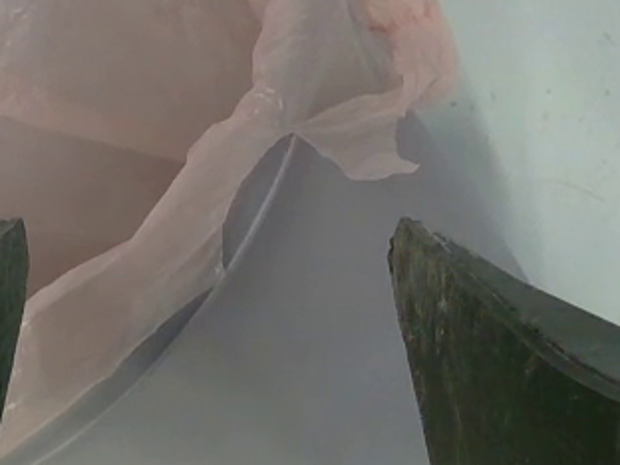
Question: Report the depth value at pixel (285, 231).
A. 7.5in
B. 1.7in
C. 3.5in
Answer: A. 7.5in

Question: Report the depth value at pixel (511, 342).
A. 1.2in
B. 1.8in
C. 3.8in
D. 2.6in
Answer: C. 3.8in

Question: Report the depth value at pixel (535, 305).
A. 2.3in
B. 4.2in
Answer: B. 4.2in

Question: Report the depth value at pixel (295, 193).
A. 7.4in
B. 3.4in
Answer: A. 7.4in

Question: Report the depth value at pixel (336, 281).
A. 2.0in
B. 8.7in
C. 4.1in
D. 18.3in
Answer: B. 8.7in

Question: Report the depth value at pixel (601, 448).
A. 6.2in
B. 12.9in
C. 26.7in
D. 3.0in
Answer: D. 3.0in

